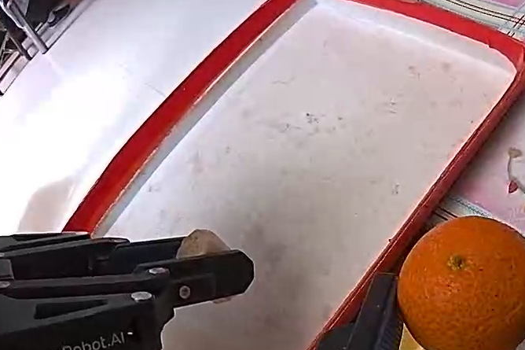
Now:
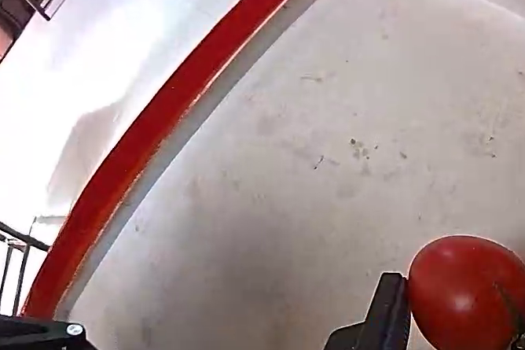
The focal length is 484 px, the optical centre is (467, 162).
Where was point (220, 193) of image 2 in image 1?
[216, 156]
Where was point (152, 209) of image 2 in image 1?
[162, 176]
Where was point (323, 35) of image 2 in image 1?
[285, 57]
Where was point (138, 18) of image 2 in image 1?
[91, 95]
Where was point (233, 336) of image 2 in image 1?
[225, 240]
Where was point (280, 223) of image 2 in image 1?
[260, 167]
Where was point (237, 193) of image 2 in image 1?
[229, 155]
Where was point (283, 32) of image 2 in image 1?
[257, 58]
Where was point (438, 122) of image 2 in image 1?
[361, 98]
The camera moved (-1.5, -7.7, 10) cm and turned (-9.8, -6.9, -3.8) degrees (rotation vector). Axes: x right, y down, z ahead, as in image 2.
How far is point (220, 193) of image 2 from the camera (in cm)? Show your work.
Match in image 1: (216, 156)
Lens distortion: too large to triangulate
Depth ≈ 19.9 cm
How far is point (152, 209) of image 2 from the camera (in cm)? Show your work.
Match in image 1: (162, 176)
Lens distortion: too large to triangulate
Depth ≈ 20.4 cm
